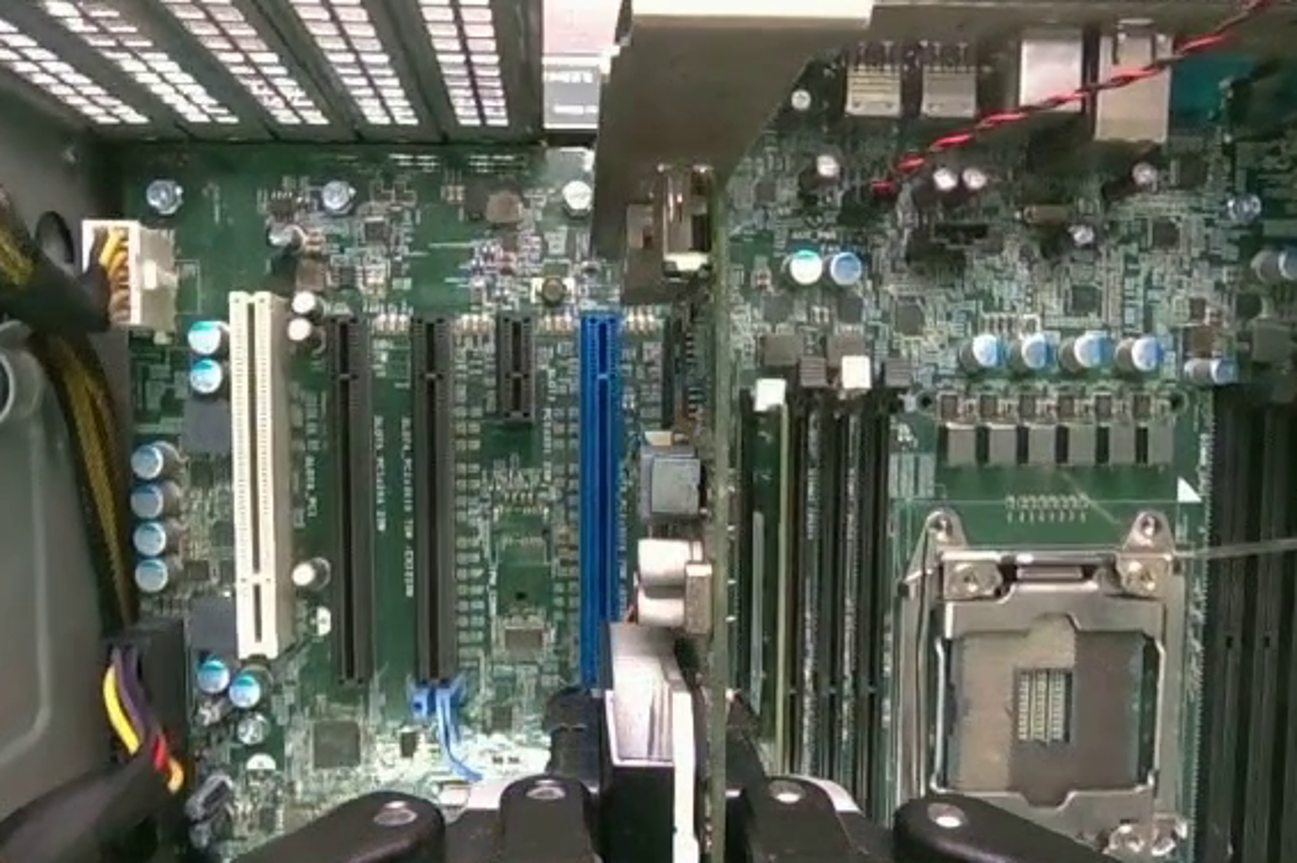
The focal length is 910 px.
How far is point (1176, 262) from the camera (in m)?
0.23
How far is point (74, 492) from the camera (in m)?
0.21
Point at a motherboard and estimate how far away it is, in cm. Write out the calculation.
Pixel: (409, 462)
Endpoints: (136, 472), (1210, 472)
Size in pixels = 1210 - 136 = 1074 px
Physical size ≈ 27.0 cm
Distance = focal length × physical size / size in pixels = 910 × 27.0 / 1074 = 22.9 cm
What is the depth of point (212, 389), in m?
0.21
